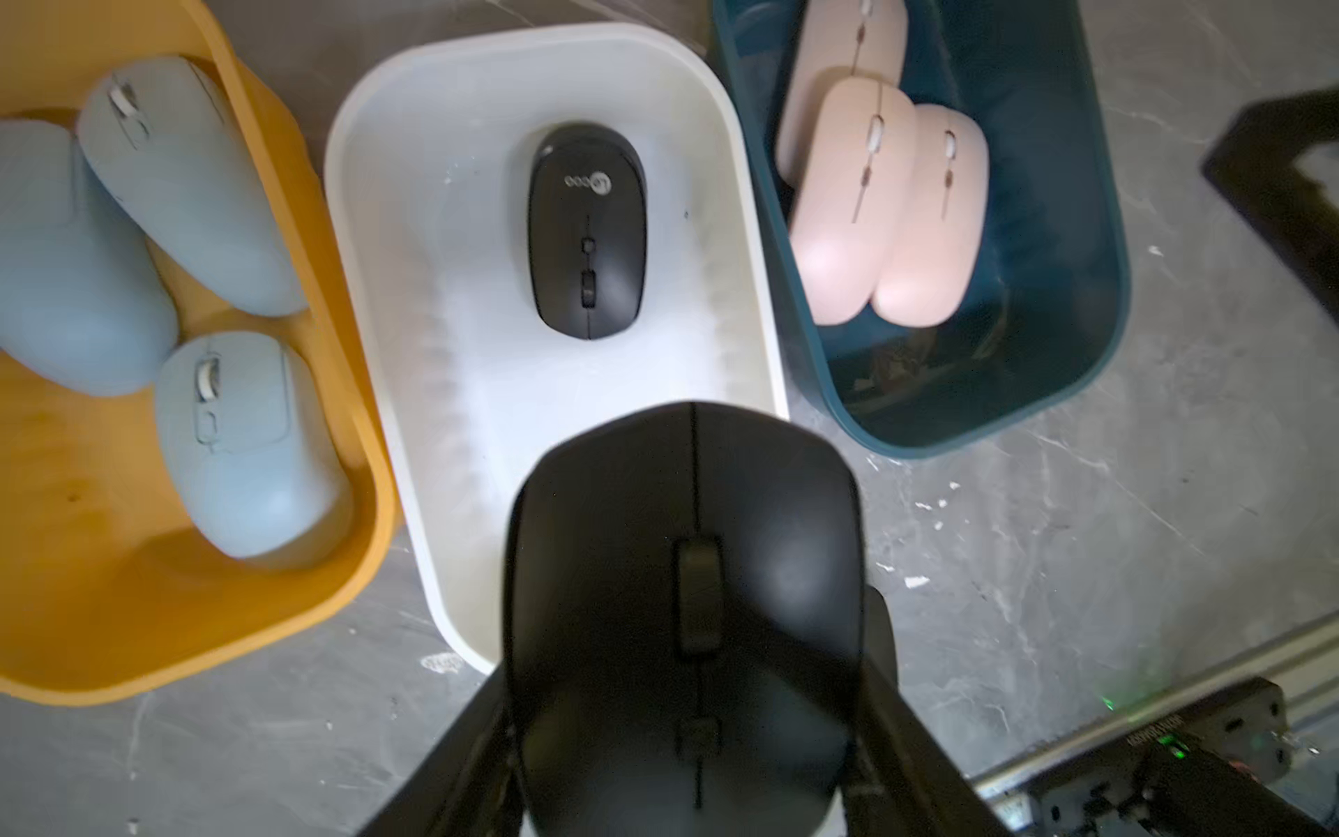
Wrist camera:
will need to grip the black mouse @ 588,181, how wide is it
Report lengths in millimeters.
56 millimeters

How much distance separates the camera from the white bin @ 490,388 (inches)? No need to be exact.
10 inches

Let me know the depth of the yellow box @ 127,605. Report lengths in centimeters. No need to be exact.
22 centimeters

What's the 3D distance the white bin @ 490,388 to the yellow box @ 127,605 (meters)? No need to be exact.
0.19 meters

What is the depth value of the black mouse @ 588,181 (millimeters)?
220 millimeters

